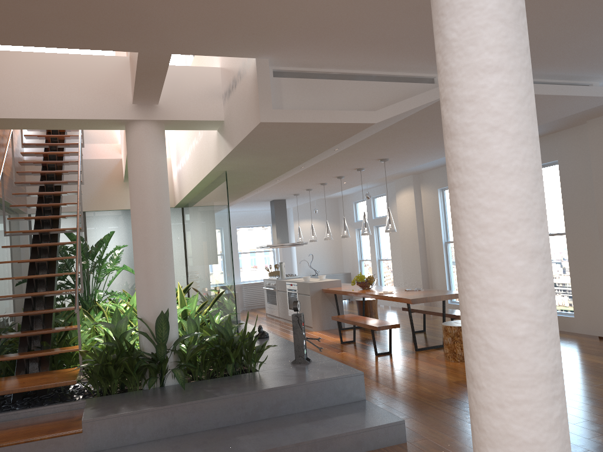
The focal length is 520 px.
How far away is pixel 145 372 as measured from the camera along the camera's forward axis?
4225 mm

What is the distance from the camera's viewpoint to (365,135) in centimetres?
493

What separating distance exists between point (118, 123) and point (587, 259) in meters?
5.87

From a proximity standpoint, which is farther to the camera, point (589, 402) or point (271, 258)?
point (271, 258)

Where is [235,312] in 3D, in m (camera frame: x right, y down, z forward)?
(-0.67, 0.88, 5.30)

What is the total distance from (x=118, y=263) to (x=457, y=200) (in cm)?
835

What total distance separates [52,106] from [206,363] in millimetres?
2413

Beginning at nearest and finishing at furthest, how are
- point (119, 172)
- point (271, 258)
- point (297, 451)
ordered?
1. point (297, 451)
2. point (119, 172)
3. point (271, 258)

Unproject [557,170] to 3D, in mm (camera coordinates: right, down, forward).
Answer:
(3552, -771, 7232)

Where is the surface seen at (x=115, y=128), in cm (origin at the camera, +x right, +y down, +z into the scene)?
(-162, -85, 454)

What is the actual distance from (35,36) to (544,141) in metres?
6.53

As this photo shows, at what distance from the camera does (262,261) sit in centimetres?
1381

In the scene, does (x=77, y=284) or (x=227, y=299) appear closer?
(x=77, y=284)

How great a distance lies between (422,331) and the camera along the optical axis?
26.2 ft

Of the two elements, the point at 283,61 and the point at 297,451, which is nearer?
the point at 297,451

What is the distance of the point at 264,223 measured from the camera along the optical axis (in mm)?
13800

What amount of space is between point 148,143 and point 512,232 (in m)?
4.15

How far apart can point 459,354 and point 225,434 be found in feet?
10.5

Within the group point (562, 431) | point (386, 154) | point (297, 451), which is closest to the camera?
point (562, 431)

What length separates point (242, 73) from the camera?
391cm

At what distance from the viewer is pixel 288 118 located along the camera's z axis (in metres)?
3.59

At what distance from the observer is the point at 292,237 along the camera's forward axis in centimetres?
1362

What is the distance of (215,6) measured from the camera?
2.77 metres
